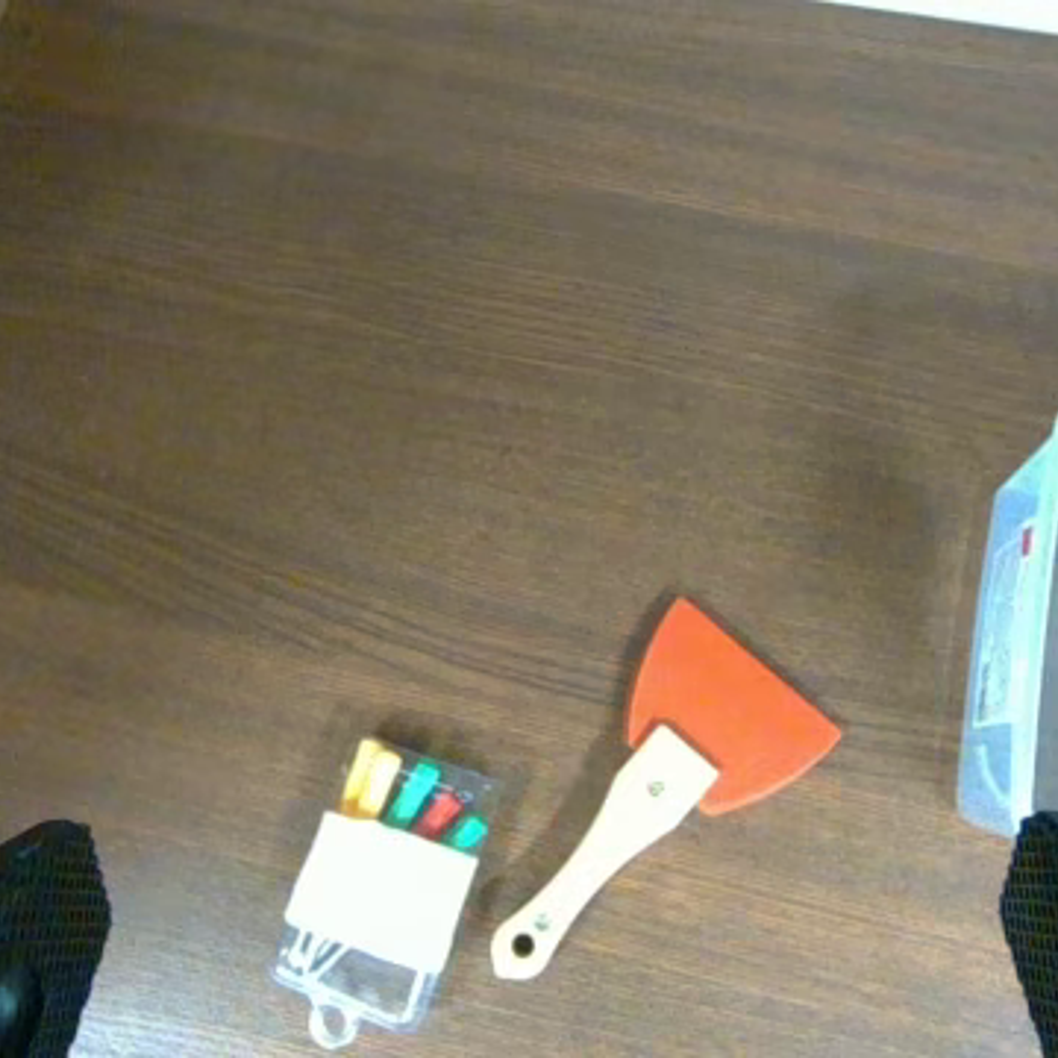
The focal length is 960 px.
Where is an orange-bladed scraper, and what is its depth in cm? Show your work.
Location: (730, 736)
Opposite edges: (497, 973), (761, 665)
Size in the image = √((761 − 497)² + (973 − 665)²) = 406 px
Real size ≈ 17.9 cm
Depth = focal length × real size / size in the image = 960 × 17.9 / 406 = 42.3 cm
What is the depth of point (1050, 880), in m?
0.09
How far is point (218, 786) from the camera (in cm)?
45.2
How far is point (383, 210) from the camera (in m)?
0.53
